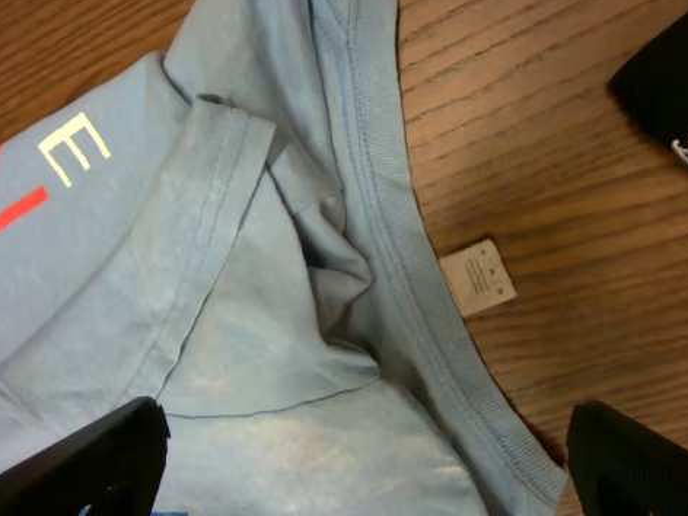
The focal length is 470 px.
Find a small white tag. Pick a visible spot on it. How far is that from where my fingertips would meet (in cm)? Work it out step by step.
Where the fingertips would meet: at (364, 425), depth ≈ 9.5 cm
Small white tag: at (481, 287), depth ≈ 19.6 cm
Ahead = object depth - fingertip depth = 19.6 - 9.5 = 10.1 cm
Right of the fingertips ≈ 4.8 cm
Down from the fingertips ≈ -2.0 cm
Distance = sqrt(ahead^2 + right^2 + down^2) = sqrt(10.1^2 + 4.8^2 + (-2.0)^2) = 11.4 cm
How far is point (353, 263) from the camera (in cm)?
19.5
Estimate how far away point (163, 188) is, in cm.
17.5
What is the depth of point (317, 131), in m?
0.199
